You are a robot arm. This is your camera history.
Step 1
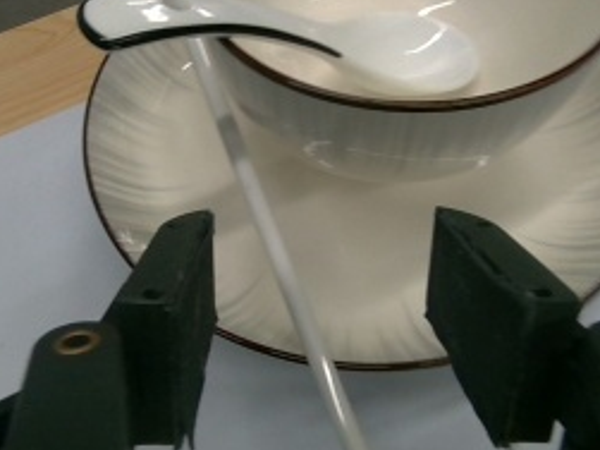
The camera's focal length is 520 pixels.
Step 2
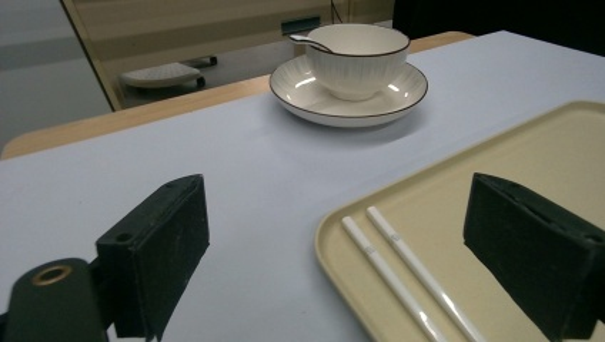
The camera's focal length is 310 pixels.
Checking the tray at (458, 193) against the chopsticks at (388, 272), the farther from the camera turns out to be the tray.
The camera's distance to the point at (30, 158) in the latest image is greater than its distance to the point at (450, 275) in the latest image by 4.3 inches.
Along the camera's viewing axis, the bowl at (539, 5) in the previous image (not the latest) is 6.3 inches out.
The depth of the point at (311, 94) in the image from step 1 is 4.5 inches.
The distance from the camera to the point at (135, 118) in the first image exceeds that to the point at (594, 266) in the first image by 1.5 inches.
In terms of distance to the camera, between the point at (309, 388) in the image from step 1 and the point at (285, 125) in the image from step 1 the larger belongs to the point at (309, 388) in the image from step 1.
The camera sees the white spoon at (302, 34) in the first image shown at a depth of 5.3 inches.
